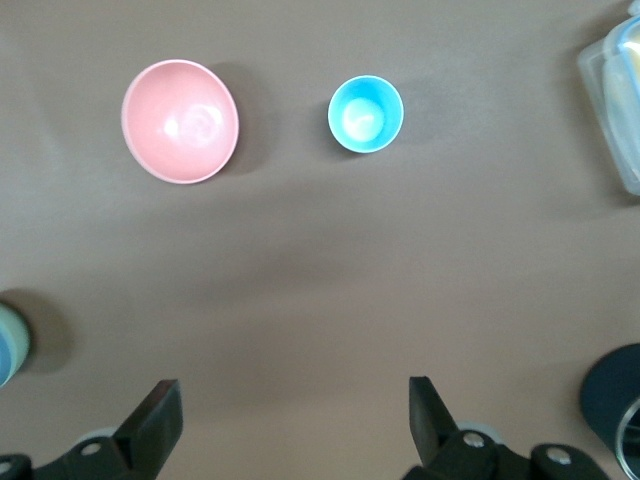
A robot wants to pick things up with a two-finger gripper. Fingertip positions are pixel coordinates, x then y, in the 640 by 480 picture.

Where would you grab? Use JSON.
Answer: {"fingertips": [[326, 101], [403, 129]]}

